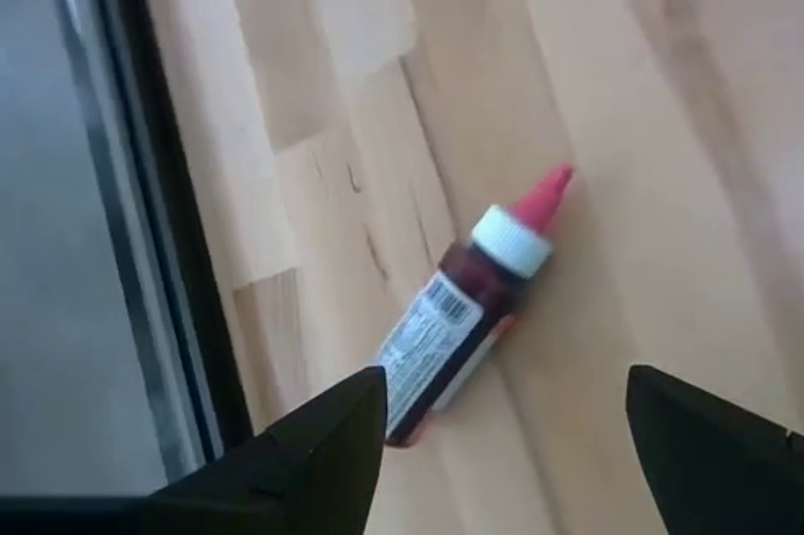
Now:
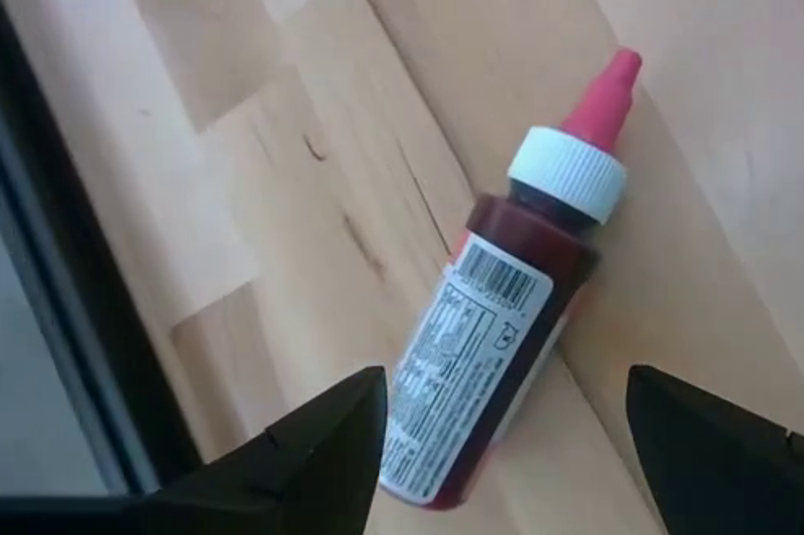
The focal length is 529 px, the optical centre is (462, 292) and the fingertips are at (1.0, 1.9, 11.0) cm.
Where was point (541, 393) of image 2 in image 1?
[478, 383]
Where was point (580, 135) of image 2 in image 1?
[520, 219]
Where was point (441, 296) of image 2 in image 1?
[412, 307]
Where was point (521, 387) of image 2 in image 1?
[457, 376]
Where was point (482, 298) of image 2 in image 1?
[436, 314]
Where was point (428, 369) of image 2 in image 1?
[396, 353]
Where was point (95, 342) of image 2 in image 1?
[182, 293]
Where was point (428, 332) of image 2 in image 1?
[401, 328]
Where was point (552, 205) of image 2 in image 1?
[494, 261]
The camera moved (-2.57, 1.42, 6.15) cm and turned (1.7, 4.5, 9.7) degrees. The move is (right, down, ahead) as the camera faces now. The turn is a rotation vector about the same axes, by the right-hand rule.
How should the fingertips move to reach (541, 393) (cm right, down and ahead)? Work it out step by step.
Same point in image 1: (478, 383)
Lens distortion: small
With the camera's turn undone = (478, 383) rotated by (-1.7, -4.5, -9.7) degrees = (453, 399)
Shift in x = 453 - 541 = -88 px
Pixels from centre = 453 - 462 = -9 px
Depth = (focal length * move right - pixels from centre * move ahead) / shift = (529 * (-2.57) - (-9) * 6.15) / (-88) = (-1359.53 - (-55.35)) / (-88) = -1304.18 / (-88) = 14.8 cm
Right of the camera = (x - centre x) * depth / focal length = (541 - 462) * 14.8 / 529 = 2.2 cm
Down from the camera = (y - centre y) * depth / focal length = (393 - 292) * 14.8 / 529 = 2.8 cm
Offset = (right, down, depth) - fingertips = (2.2, 2.8, 14.8) - (1.0, 1.9, 11.0) = (1.2, 0.9, 3.8) cm
Between the fingers? no
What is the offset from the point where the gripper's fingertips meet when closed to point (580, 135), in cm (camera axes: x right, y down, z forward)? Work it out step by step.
Same point in image 1: (520, 219)
Lens distortion: small
With the camera's turn undone = (520, 219) rotated by (-1.7, -4.5, -9.7) degrees = (467, 230)
Shift in x = 467 - 580 = -113 px
Pixels from centre = 467 - 462 = 5 px
Depth = (focal length * move right - pixels from centre * move ahead) / shift = (529 * (-2.57) - 5 * 6.15) / (-113) = (-1359.53 - 30.75) / (-113) = -1390.28 / (-113) = 12.3 cm
Right of the camera = (x - centre x) * depth / focal length = (580 - 462) * 12.3 / 529 = 2.7 cm
Down from the camera = (y - centre y) * depth / focal length = (135 - 292) * 12.3 / 529 = -3.7 cm
Offset = (right, down, depth) - fingertips = (2.7, -3.7, 12.3) - (1.0, 1.9, 11.0) = (1.7, -5.6, 1.3) cm
Between the fingers? no
